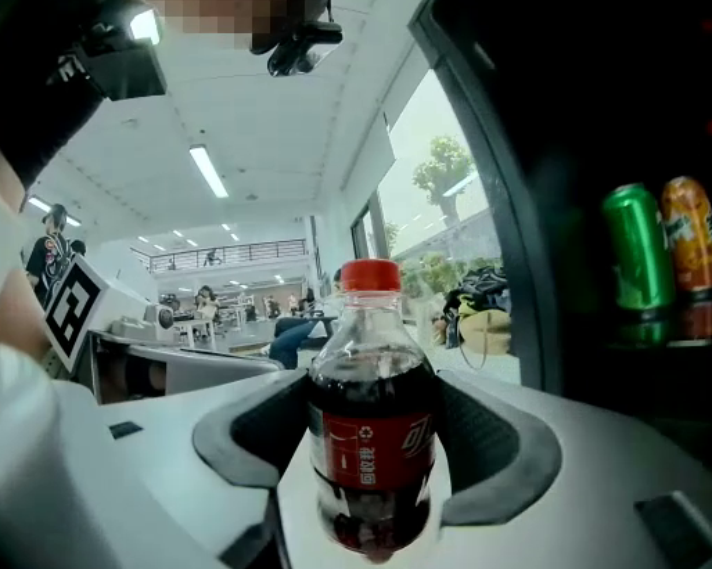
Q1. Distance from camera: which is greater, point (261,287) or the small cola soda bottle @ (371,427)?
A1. point (261,287)

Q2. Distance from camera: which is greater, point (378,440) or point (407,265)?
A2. point (407,265)

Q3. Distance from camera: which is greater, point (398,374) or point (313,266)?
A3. point (313,266)

